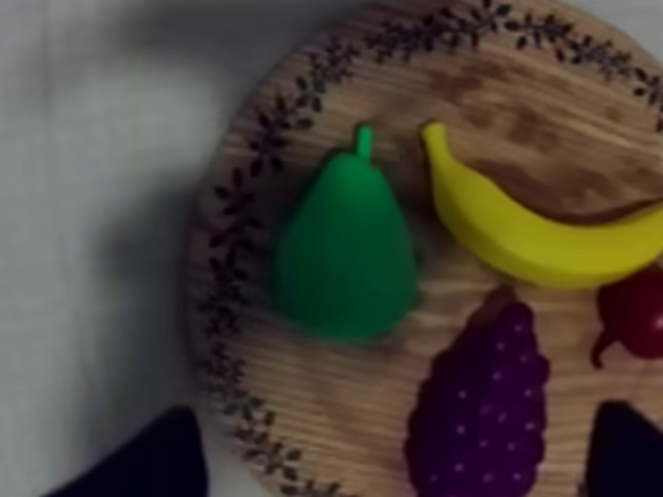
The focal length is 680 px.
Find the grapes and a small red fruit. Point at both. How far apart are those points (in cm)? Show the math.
Grapes: at (481, 415), depth ≈ 30.4 cm
Small red fruit: at (649, 315), depth ≈ 33.1 cm
Offset in the image plane ≈ 9.8 cm
Depth offset = 33.1 - 30.4 = 2.7 cm
Straight-line distance = √(offset in the image plane² + depth offset²) = √(9.8² + 2.7²) = 10.2 cm
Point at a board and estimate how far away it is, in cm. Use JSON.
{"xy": [516, 20], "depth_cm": 33.0}
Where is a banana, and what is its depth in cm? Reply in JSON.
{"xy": [551, 229], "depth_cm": 31.7}
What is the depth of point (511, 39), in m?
0.331
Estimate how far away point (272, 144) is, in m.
0.304
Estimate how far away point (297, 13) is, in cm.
30.4
